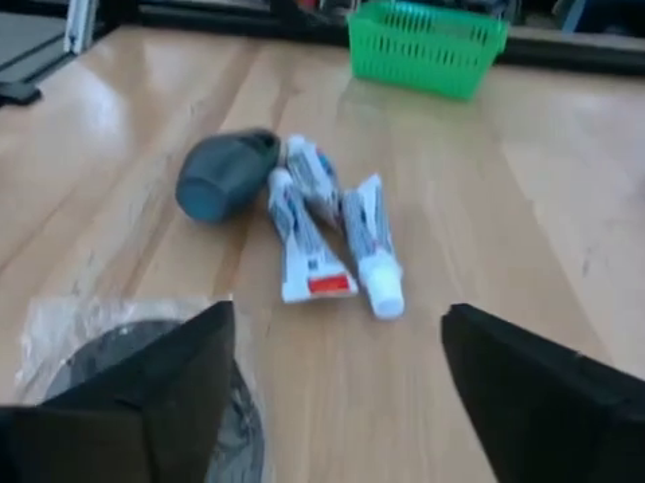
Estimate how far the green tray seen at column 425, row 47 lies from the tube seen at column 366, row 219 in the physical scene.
255 millimeters
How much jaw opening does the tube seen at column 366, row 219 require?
22 millimeters
